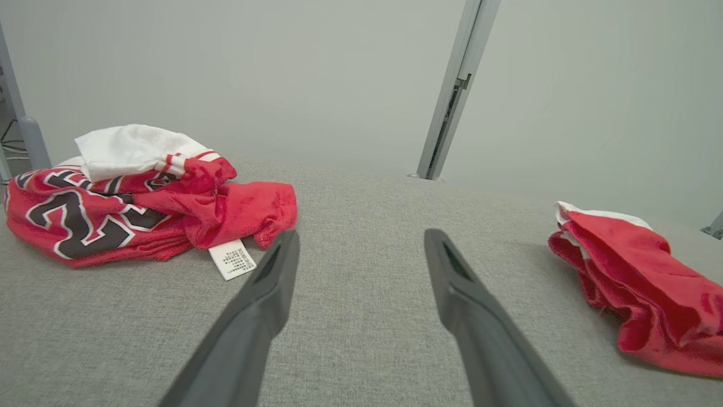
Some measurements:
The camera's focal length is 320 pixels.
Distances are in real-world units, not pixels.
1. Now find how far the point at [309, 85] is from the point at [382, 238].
Around 21.5 inches
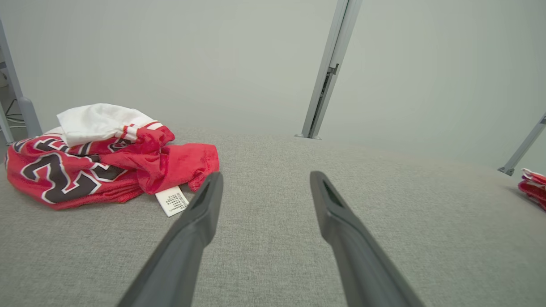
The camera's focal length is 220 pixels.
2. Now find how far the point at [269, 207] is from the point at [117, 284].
Around 6.1 inches
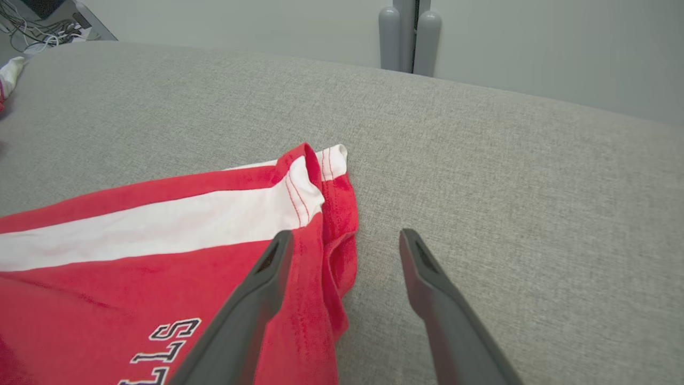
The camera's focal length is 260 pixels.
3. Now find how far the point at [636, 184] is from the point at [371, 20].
Around 19.4 inches
